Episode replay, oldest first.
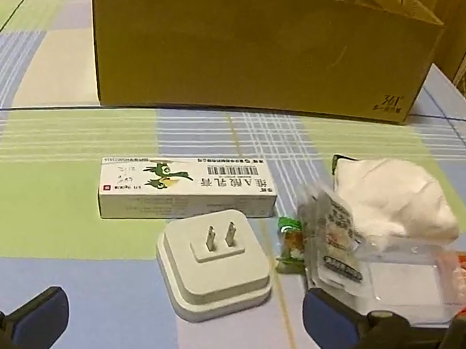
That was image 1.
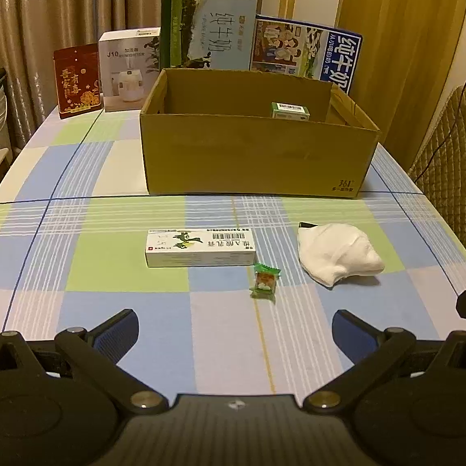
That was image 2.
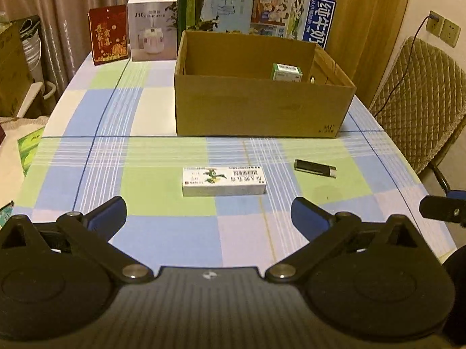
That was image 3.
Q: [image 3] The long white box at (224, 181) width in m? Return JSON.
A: {"result_m": 0.044}
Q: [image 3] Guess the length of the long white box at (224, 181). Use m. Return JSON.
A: {"result_m": 0.125}
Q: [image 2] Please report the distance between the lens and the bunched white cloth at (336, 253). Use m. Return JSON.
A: {"result_m": 0.336}
